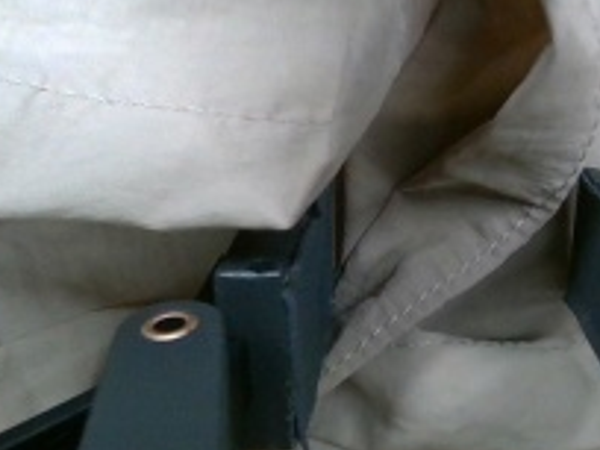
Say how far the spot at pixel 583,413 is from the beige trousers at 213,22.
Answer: 0.077 m
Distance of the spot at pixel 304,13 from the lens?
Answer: 0.088 m
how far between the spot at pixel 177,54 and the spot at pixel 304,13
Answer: 0.018 m
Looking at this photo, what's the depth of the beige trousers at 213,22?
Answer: 0.089 m
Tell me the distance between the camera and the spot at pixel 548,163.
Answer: 0.086 m
